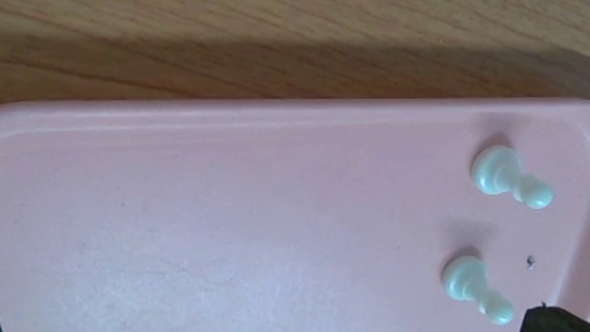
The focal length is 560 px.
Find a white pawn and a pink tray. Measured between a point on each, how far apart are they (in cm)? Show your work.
White pawn: pixel (497, 173), depth ≈ 17.2 cm
Pink tray: pixel (209, 274), depth ≈ 16.1 cm
Gap across the image ≈ 9.2 cm
Depth gap = 17.2 - 16.1 = 1.1 cm
Total distance = √(gap across the image² + depth gap²) = √(9.2² + 1.1²) = 9.3 cm
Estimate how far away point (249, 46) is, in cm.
14.2
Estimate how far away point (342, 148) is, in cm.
15.9
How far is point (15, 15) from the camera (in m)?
0.12
